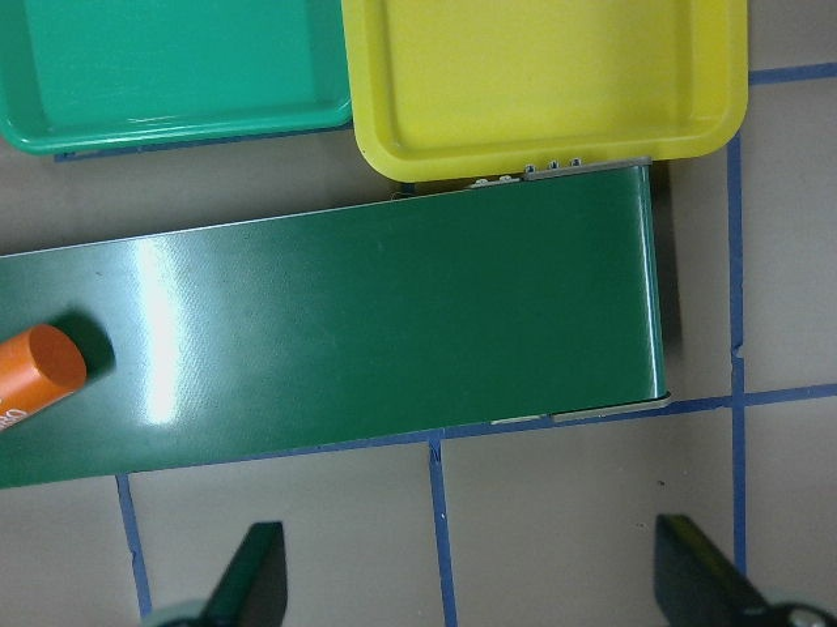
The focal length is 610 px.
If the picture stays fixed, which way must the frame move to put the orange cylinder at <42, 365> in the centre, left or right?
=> left
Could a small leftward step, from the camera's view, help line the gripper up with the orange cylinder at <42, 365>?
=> yes
